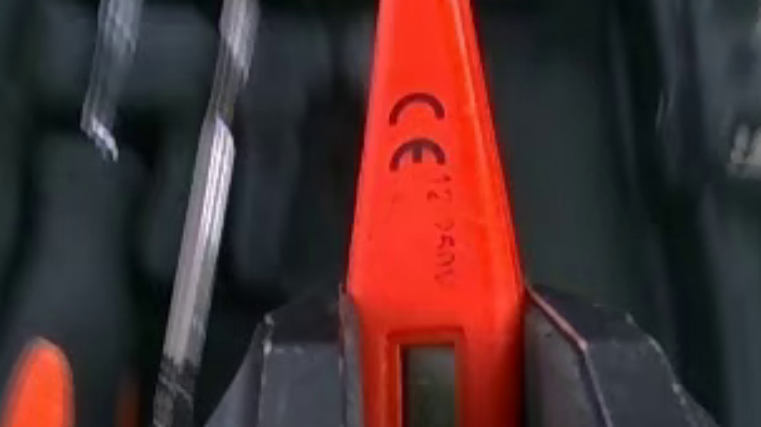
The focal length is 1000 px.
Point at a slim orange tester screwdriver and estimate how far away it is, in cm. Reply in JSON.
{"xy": [430, 292], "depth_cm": 8.8}
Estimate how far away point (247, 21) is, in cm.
18.1
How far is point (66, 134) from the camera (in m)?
0.17
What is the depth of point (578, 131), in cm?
18.6
